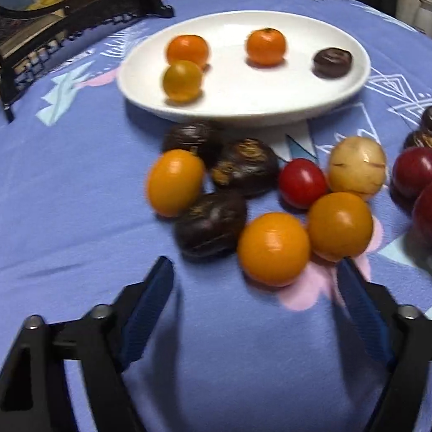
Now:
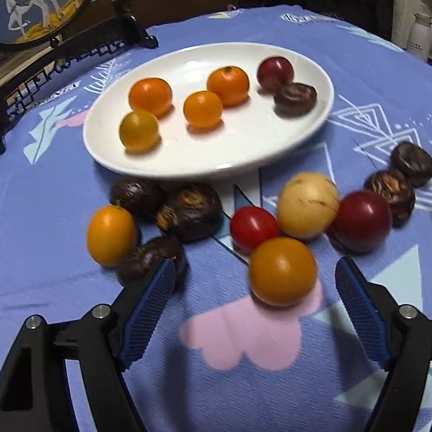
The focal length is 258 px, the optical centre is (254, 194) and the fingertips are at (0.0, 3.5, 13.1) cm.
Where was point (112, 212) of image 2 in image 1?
[182, 155]
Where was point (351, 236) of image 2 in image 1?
[409, 187]
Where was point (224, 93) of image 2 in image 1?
[263, 53]
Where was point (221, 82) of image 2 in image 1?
[261, 42]
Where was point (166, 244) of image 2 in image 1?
[230, 198]
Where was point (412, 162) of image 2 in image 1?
out of view
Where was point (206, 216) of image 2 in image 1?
[268, 169]
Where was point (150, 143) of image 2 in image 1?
[194, 94]
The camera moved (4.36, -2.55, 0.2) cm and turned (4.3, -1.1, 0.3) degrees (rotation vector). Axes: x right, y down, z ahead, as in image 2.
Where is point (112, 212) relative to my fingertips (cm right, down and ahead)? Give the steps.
In image 1: (182, 155)
Lens distortion: too large to triangulate
Depth by eye ≈ 14.4 cm
Right of the camera ≈ -9.0 cm
Down from the camera ≈ 1.1 cm
Offset = (right, down, depth) − fingertips = (-9.0, 1.1, 14.4) − (0.0, 3.5, 13.1) = (-9.0, -2.4, 1.3) cm
Between the fingers? no
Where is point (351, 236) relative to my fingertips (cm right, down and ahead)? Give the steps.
In image 1: (409, 187)
Lens distortion: too large to triangulate
Depth by eye ≈ 14.1 cm
Right of the camera ≈ 5.7 cm
Down from the camera ≈ 2.5 cm
Offset = (right, down, depth) − fingertips = (5.7, 2.5, 14.1) − (0.0, 3.5, 13.1) = (5.7, -1.0, 1.0) cm
Between the fingers? no
